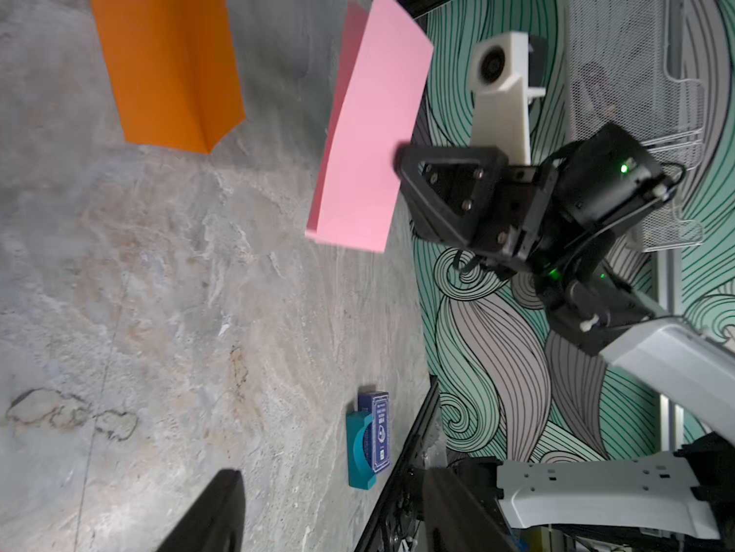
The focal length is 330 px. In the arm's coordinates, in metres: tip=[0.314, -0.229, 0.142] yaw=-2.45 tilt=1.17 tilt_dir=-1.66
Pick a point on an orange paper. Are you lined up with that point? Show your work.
Orange paper: at (169, 52)
Where the gripper would land if it went straight down: (97, 442)
Offset right in the picture ≈ 0.004 m
Offset up in the picture ≈ 0.225 m
Picture right, in the arm's axes = (cos(yaw), sin(yaw)) = (cos(-2.45), sin(-2.45)) = (-0.770, -0.638)
Picture up, in the arm's axes = (-sin(yaw), cos(yaw)) = (0.638, -0.770)
Move = offset right · picture right + offset up · picture up = 0.004 · (-0.770, -0.638) + 0.225 · (0.638, -0.770) = (0.140, -0.176) m
Goal = tip + move = (0.314, -0.229) + (0.140, -0.176) = (0.454, -0.405) m
Length of the move = √(0.140² + (-0.176)²) = 0.225 m
Lined up (within 0.02 m)? 0.225 ≥ 0.02, so no
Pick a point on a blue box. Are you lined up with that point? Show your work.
Blue box: at (374, 401)
Where the gripper would land if it went straight down: (97, 442)
Offset right in the picture ≈ 0.305 m
Offset up in the picture ≈ 0.007 m
Picture right, in the arm's axes = (cos(yaw), sin(yaw)) = (cos(-2.45), sin(-2.45)) = (-0.770, -0.638)
Picture up, in the arm's axes = (-sin(yaw), cos(yaw)) = (0.638, -0.770)
Move = offset right · picture right + offset up · picture up = 0.305 · (-0.770, -0.638) + 0.007 · (0.638, -0.770) = (-0.230, -0.200) m
Goal = tip + move = (0.314, -0.229) + (-0.230, -0.200) = (0.084, -0.429) m
Length of the move = √((-0.230)² + (-0.200)²) = 0.305 m
Lined up (within 0.02 m)? 0.305 ≥ 0.02, so no
